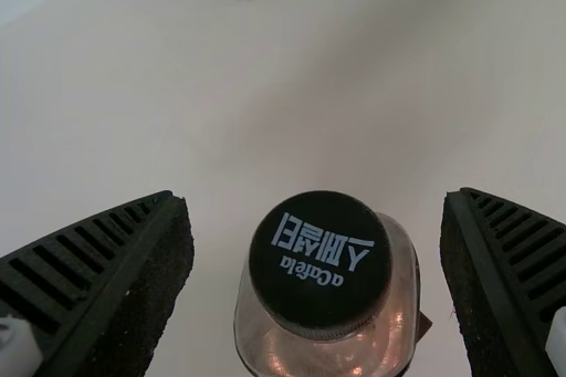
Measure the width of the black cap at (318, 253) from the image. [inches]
1.5

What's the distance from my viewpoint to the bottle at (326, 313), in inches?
4.3

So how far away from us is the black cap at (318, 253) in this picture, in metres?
0.116

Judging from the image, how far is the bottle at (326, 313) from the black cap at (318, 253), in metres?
0.016

